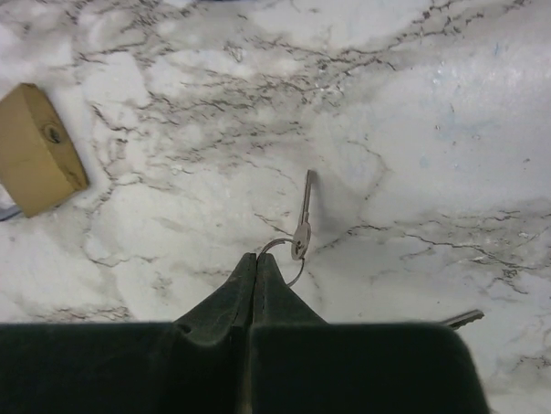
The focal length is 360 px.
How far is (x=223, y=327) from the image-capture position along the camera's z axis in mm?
74

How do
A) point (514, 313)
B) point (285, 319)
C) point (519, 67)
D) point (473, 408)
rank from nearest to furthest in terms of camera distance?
point (473, 408) < point (285, 319) < point (519, 67) < point (514, 313)

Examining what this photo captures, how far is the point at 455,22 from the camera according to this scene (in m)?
0.141

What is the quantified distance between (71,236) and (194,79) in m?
0.137

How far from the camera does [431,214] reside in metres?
0.161

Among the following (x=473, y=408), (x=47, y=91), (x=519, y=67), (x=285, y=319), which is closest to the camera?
(x=473, y=408)

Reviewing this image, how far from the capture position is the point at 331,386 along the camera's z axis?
3.0 centimetres

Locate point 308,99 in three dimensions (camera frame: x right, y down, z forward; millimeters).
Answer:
(15, -49, 165)

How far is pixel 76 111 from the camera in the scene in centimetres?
20.9

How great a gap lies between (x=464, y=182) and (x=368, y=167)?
41mm

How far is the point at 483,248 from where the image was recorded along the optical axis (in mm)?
157

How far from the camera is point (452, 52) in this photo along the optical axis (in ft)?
0.470

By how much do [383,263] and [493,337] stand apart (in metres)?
0.060

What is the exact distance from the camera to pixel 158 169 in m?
0.200

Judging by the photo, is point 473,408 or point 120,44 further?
point 120,44

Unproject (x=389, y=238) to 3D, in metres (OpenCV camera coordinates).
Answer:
(0.054, 0.015, 0.169)

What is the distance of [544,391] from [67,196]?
268 millimetres

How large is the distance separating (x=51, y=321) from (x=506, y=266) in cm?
29.6

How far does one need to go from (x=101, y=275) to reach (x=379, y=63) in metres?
0.209

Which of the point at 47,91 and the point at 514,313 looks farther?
the point at 47,91

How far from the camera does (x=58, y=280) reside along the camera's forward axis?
249mm

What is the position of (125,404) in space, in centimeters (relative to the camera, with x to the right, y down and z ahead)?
(-1.3, 1.6, 2.9)

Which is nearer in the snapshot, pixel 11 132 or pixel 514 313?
pixel 514 313
